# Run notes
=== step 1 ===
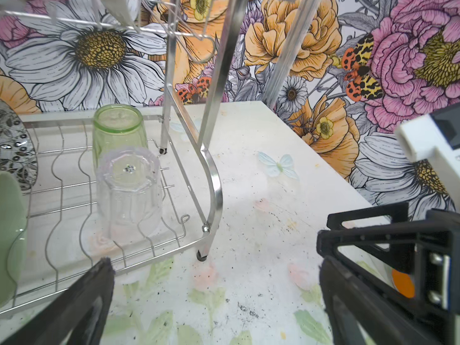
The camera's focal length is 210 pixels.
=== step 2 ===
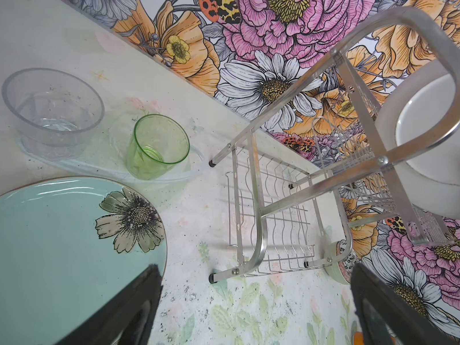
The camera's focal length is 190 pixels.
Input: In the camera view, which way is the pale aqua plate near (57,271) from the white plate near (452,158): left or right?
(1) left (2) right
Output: 1
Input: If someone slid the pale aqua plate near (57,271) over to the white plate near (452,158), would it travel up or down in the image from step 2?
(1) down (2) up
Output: 2
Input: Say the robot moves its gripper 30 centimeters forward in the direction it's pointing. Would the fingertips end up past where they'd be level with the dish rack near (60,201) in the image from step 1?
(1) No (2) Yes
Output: 2
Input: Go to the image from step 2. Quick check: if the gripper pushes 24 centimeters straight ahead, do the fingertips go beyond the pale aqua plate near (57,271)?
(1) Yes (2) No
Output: 1
